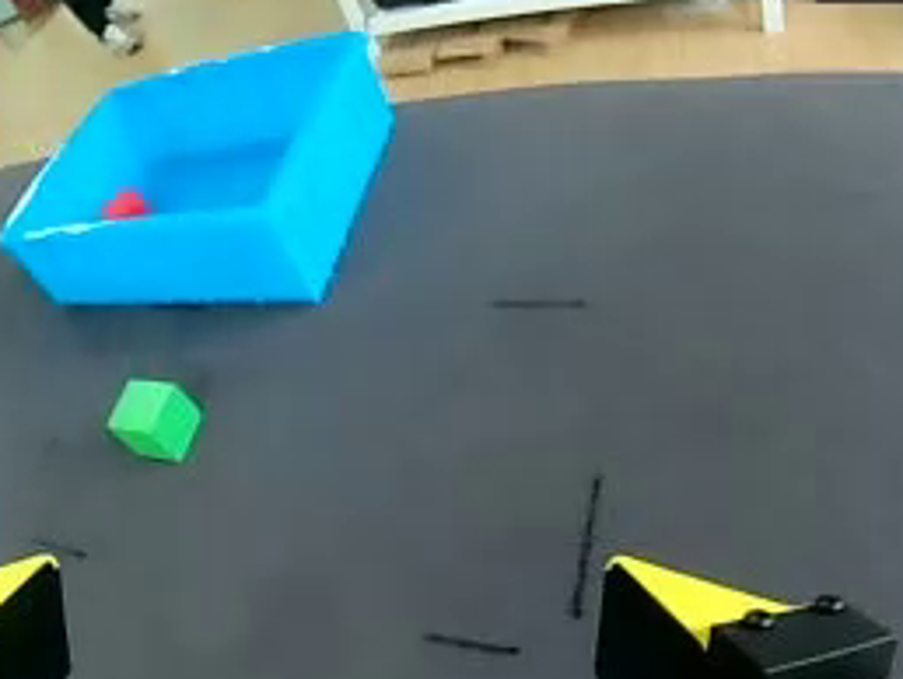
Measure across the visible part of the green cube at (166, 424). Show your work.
Physical size ≈ 4.5 cm
Endpoints: (117, 400), (195, 439)
Size in the image = sqrt((195 - 117)^2 + (439 - 400)^2) = 87 px
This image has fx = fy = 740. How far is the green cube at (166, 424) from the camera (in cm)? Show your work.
Distance from the camera = focal length * physical size / size in the image = 740 * 4.5 / 87 = 38.3 cm
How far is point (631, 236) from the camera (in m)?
0.351
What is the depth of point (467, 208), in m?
0.408
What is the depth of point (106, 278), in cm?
44.5
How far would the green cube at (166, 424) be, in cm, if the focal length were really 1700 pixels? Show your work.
Distance from the camera = focal length * physical size / size in the image = 1700 * 4.5 / 87 = 87.9 cm
